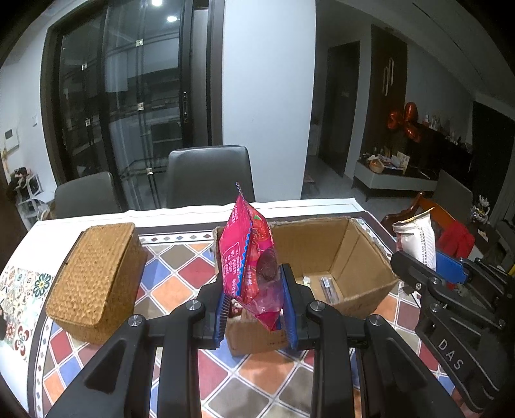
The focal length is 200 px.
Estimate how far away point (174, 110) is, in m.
1.12
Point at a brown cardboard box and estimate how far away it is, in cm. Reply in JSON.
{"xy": [331, 247], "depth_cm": 34.9}
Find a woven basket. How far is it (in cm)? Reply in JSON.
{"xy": [104, 249], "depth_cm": 31.0}
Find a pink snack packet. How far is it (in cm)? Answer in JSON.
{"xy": [247, 253], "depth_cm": 8.3}
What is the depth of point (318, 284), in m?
0.37
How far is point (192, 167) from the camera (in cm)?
81.4
